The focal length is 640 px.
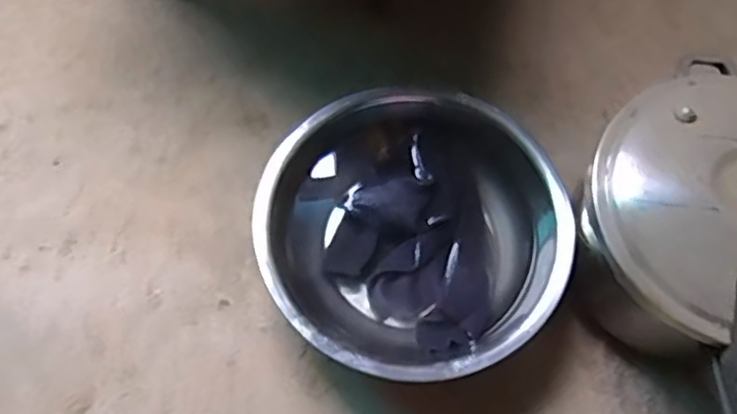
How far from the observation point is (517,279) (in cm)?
68.1

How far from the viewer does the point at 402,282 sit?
68.4 cm

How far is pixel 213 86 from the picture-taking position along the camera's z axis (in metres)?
0.795

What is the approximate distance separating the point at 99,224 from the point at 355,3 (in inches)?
16.15

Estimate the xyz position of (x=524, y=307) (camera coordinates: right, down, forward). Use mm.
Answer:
(155, 100, 637)

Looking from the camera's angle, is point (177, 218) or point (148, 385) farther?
point (177, 218)

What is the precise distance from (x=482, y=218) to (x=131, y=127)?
0.434 metres

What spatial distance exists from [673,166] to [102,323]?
1.950ft

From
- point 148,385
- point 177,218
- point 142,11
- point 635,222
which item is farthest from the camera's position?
point 142,11

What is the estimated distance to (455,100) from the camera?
706mm

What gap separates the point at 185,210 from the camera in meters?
0.751

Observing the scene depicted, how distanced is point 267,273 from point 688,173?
39.7 cm

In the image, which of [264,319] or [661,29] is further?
[661,29]

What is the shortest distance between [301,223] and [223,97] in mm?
204

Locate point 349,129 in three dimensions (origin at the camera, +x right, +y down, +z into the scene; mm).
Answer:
(-20, -84, 694)

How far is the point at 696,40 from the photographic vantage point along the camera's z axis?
850 mm

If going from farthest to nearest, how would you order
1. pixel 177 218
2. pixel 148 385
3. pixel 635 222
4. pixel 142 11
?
pixel 142 11 > pixel 177 218 > pixel 148 385 > pixel 635 222

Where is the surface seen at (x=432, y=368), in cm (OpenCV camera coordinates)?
(6.0, 15.2, 60.6)

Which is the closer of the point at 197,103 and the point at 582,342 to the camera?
the point at 582,342

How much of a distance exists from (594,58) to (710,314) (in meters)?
0.427

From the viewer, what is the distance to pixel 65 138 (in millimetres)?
775

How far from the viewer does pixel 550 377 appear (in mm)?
694

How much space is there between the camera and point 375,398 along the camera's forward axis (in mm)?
682
